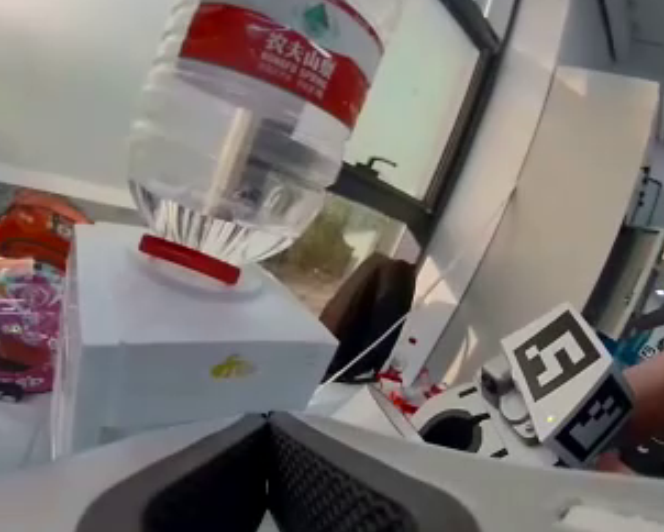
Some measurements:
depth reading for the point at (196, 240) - 31 cm
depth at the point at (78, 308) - 24 cm
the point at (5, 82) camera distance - 43 cm
